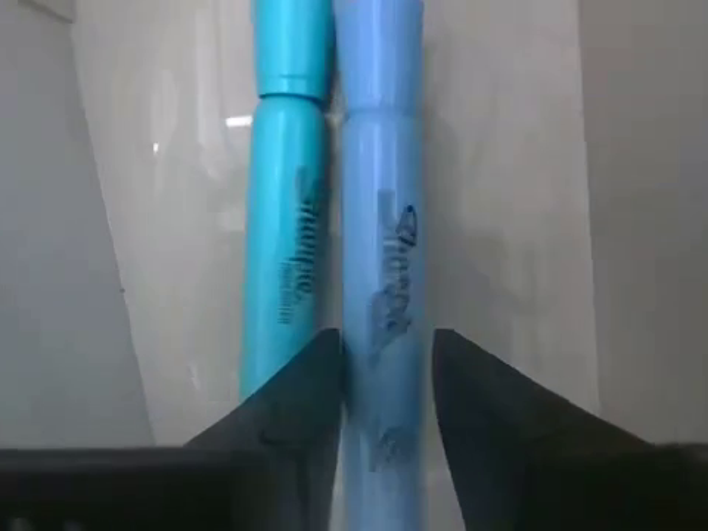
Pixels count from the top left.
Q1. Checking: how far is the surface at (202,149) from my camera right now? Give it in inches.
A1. 4.8 inches.

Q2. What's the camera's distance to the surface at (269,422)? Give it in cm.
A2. 6.3 centimetres.

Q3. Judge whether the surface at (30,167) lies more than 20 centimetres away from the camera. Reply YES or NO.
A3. NO.

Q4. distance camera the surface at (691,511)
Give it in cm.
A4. 3.9 centimetres.

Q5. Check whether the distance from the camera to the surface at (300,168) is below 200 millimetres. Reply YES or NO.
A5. YES.

